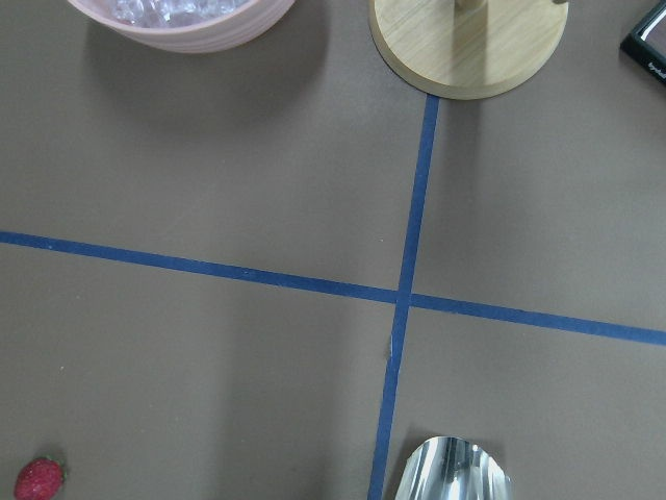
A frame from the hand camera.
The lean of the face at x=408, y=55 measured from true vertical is 87 deg.
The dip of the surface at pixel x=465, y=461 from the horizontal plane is 17 deg.
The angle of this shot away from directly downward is 7 deg.
